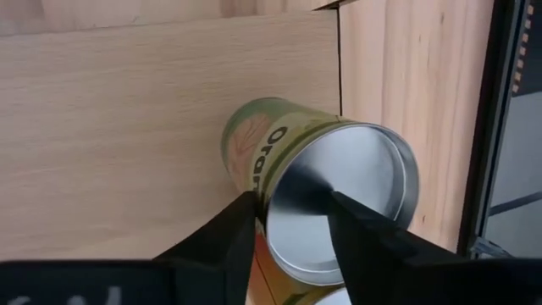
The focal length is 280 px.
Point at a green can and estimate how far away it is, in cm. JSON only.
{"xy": [301, 152], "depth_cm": 9.5}
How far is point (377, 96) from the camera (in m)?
0.258
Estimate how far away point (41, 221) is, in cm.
16.1
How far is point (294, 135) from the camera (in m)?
0.101
